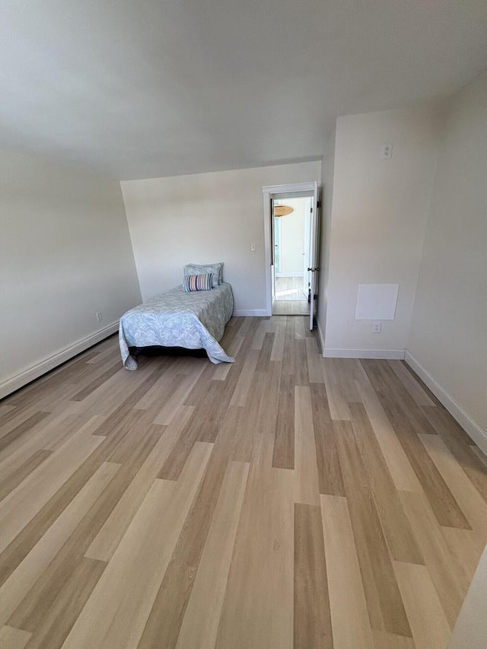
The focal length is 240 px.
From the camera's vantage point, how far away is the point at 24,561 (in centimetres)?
111

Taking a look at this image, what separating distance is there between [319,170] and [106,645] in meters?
4.55

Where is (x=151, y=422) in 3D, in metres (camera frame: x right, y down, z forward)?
(-0.74, 0.79, 1.92)

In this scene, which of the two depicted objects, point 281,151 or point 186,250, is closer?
point 281,151

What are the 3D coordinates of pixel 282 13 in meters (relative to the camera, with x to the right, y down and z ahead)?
(0.18, -1.46, 1.12)

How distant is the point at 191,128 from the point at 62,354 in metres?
2.89

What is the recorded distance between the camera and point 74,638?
0.88 metres

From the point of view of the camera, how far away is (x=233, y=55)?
4.47 ft

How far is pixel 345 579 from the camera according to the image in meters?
0.98

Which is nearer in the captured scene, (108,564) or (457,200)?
(108,564)

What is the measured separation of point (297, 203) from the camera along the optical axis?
23.0ft

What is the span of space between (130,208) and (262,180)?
2.28m

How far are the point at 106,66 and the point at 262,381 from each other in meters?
2.48

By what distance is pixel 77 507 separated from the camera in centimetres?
133

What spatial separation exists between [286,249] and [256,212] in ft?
12.8

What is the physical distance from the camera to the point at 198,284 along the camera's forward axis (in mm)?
3699

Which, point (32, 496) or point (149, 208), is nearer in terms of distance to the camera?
point (32, 496)

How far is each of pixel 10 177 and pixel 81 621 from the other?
3.53m

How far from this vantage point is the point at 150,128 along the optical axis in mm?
2189

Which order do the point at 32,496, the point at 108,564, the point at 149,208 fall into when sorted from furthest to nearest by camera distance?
1. the point at 149,208
2. the point at 32,496
3. the point at 108,564

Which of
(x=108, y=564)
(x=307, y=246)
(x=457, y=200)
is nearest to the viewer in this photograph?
(x=108, y=564)

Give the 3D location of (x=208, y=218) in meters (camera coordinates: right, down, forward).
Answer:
(-0.57, -1.75, 3.95)

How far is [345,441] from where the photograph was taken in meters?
1.64
